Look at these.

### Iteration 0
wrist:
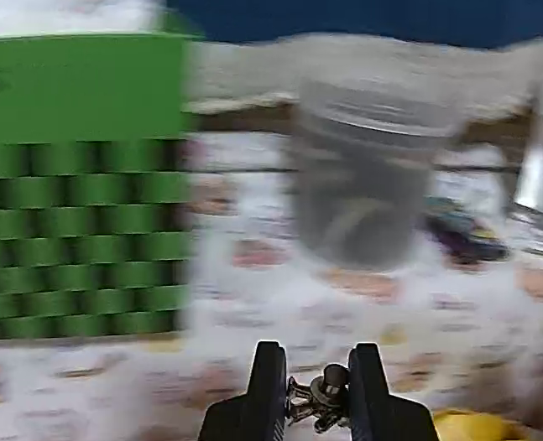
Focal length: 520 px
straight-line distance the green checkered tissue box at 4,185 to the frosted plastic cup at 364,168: 18 cm.
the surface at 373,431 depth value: 8 cm.

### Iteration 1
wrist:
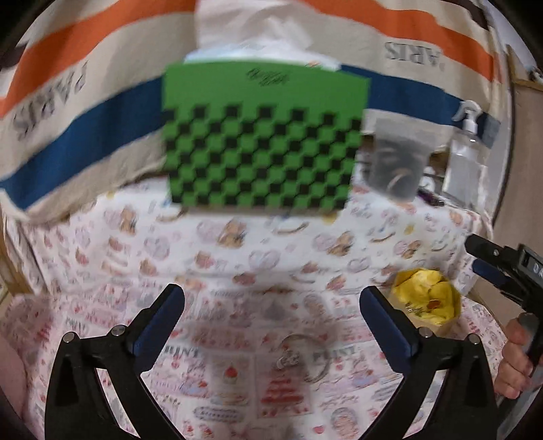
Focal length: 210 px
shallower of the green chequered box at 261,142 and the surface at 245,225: The green chequered box at 261,142.
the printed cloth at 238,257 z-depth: 24 cm.

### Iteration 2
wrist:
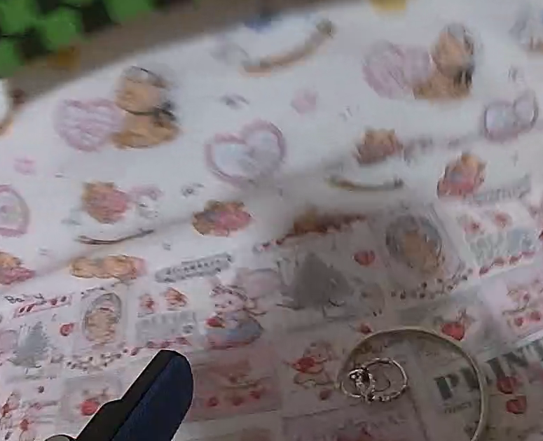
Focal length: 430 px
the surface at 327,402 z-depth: 16 cm.
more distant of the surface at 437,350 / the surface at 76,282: The surface at 76,282.
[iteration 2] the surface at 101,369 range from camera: 20 cm.
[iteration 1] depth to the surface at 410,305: 23 cm.

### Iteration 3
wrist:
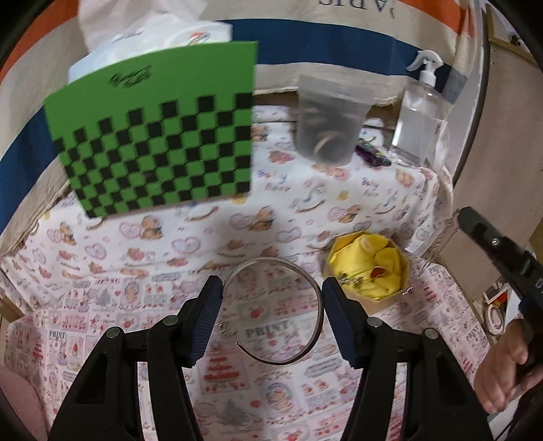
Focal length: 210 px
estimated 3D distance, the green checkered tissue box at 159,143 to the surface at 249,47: 9 cm.
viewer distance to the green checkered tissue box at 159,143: 13 cm.
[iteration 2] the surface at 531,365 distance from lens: 15 cm.

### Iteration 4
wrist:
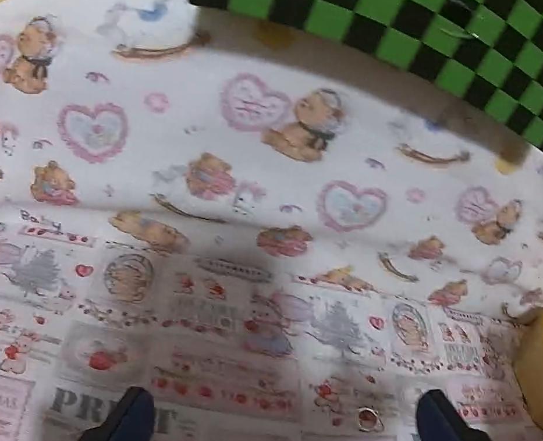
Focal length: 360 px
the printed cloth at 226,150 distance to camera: 16 cm.
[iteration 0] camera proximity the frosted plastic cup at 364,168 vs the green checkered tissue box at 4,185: The green checkered tissue box.
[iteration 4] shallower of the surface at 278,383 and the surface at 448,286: The surface at 278,383.
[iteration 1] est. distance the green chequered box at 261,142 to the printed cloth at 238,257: 14 cm.
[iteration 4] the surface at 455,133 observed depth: 15 cm.
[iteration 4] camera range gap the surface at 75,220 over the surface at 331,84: 5 cm.
